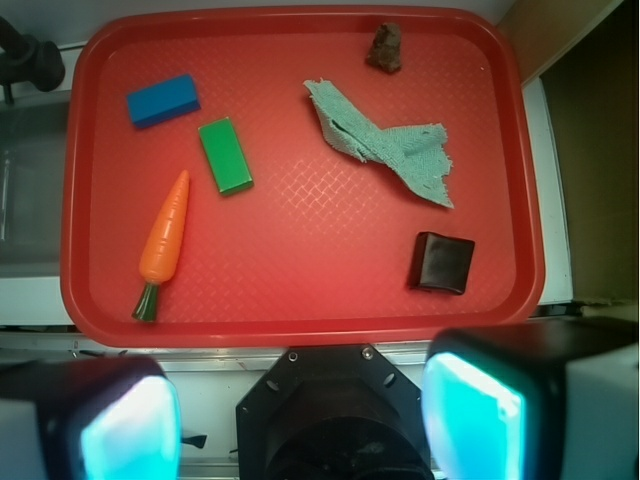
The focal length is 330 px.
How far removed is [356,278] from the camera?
11.67 inches

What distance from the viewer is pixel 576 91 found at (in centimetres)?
27.7

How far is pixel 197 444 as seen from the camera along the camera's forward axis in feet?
0.910

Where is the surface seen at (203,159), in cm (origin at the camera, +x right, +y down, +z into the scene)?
(-9.2, -7.8, 30.0)

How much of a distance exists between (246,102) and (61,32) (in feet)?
0.679

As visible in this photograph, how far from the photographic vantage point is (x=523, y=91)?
31.8 cm

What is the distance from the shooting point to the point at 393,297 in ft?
0.971

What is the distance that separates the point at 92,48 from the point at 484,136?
1.271 feet

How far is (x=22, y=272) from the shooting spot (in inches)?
11.67

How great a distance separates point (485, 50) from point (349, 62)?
5.52 inches

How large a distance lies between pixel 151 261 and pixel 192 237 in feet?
0.135

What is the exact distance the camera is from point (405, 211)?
0.994ft

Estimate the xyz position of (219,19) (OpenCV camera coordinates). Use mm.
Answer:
(-80, -214, 301)

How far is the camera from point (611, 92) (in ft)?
0.784

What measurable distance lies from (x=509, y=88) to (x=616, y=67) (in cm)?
9.2

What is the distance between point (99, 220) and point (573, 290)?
45.8cm

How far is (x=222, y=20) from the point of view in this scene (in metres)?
0.302

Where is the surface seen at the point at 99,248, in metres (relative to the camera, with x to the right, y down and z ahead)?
(-0.185, 0.003, 0.291)
